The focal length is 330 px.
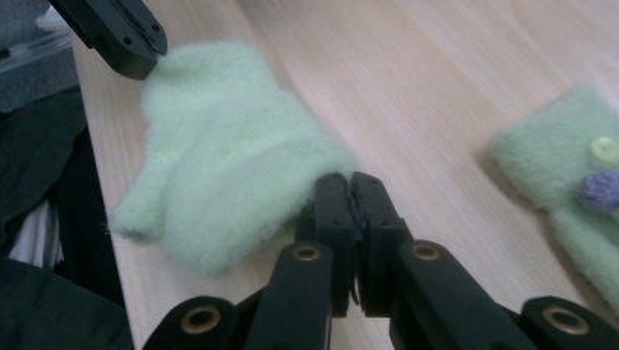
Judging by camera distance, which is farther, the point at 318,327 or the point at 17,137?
the point at 17,137

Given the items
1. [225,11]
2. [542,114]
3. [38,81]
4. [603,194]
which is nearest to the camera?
[603,194]

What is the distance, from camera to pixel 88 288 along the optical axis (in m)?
0.220

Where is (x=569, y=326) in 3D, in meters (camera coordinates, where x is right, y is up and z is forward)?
(0.041, -0.024, 0.051)

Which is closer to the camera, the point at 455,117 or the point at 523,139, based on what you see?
the point at 523,139

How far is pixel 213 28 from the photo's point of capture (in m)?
0.204

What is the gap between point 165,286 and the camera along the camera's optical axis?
135 millimetres

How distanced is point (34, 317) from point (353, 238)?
23.8cm

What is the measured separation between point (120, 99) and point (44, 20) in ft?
4.690

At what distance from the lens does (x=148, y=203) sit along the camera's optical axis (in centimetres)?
12.8

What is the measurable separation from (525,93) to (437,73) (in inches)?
1.75

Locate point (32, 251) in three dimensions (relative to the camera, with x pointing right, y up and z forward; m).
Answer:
(-0.199, -0.055, 0.238)

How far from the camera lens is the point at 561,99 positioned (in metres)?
0.145

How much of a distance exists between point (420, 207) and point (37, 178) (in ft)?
0.925

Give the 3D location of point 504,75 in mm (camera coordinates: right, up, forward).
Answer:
(102, 52, 171)

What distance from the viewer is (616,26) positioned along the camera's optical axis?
0.181 metres

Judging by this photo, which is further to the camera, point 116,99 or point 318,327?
point 116,99

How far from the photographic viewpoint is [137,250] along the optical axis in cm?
14.2

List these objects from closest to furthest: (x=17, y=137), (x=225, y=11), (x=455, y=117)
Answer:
(x=455, y=117)
(x=225, y=11)
(x=17, y=137)

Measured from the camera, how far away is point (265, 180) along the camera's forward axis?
0.102 meters

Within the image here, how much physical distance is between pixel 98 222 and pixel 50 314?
6.2 cm

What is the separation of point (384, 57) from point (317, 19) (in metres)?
0.050

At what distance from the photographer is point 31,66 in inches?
43.87
